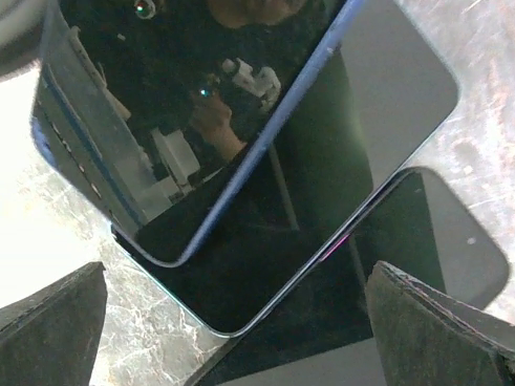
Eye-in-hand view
Input: What's the remaining forward stroke to the blue-edged phone at (x=183, y=63)?
Output: Measured along the approach axis, the fingertips are short of the blue-edged phone at (x=183, y=63) by 1.6 centimeters.
Input: Is the target, the blue-edged phone at (x=183, y=63), left or right of where the fingers are?
Output: In this image, the blue-edged phone at (x=183, y=63) sits on the gripper's left.
